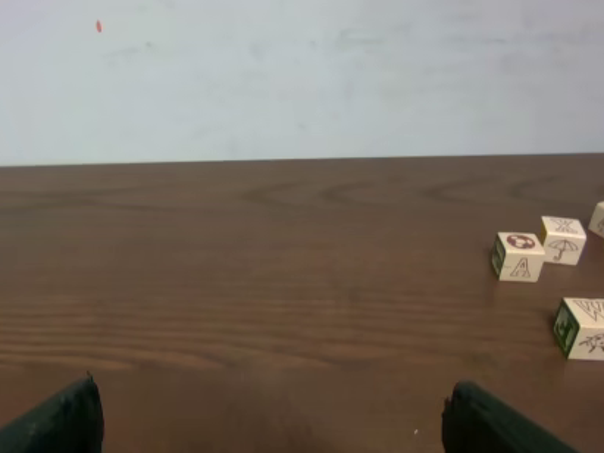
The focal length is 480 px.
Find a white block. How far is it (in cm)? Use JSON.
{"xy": [562, 230], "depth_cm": 39.3}
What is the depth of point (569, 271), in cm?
39.8
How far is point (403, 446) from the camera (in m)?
0.269
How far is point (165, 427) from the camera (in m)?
0.283
